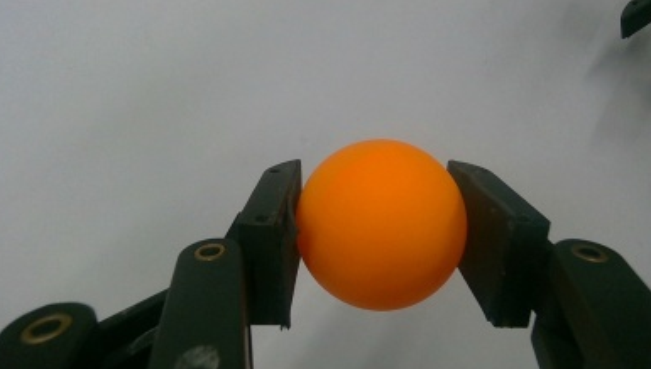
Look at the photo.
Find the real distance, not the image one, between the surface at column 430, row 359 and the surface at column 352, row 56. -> 18.2 centimeters.
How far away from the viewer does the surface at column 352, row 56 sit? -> 23.9 centimeters.
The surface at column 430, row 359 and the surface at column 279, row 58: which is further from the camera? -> The surface at column 279, row 58.
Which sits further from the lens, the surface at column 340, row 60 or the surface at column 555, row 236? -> The surface at column 340, row 60.
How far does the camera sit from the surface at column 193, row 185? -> 19.7 centimeters.
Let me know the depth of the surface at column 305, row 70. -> 23.2 centimeters.
